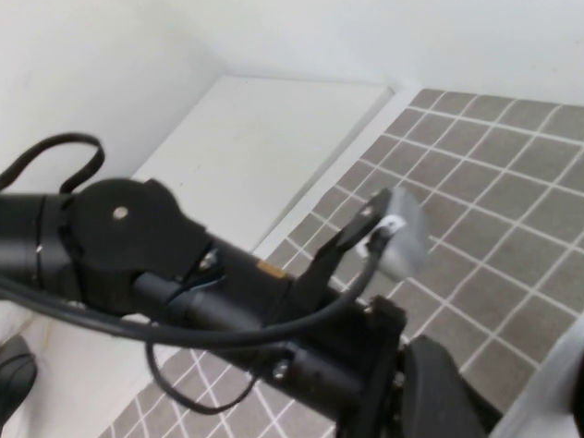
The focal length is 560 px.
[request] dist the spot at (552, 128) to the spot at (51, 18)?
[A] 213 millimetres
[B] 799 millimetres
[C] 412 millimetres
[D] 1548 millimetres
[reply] B
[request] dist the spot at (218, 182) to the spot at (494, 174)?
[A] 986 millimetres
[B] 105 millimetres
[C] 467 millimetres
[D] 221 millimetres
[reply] C
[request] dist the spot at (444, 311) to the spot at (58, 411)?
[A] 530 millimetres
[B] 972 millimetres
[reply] A
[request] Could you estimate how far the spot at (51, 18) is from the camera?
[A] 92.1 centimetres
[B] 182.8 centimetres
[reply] A
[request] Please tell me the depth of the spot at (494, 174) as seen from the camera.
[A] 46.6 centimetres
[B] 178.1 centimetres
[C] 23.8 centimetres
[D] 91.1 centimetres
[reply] A
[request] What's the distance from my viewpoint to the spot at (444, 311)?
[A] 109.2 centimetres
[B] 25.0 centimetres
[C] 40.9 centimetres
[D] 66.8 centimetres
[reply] C
